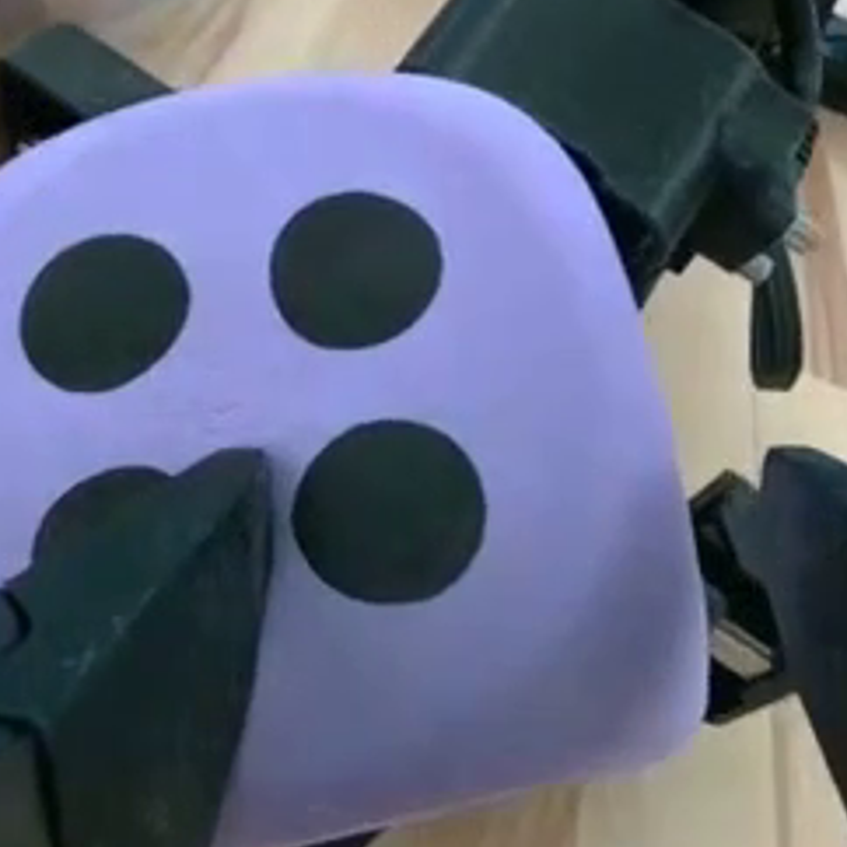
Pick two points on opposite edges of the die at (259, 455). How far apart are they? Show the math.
Physical span ≈ 7.4 cm
Opposite edges: (174, 97), (350, 832)
Span in the image = √((350 - 174)² + (832 - 97)²) = 756 px
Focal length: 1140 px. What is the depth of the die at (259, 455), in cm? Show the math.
Depth = focal length · physical span / span in the image = 1140 · 7.4 / 756 = 11.2 cm
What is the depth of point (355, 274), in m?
0.113
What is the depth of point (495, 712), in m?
0.104
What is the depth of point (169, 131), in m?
0.118
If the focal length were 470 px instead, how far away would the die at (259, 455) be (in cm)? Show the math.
Depth = focal length · physical span / span in the image = 470 · 7.4 / 756 = 4.6 cm
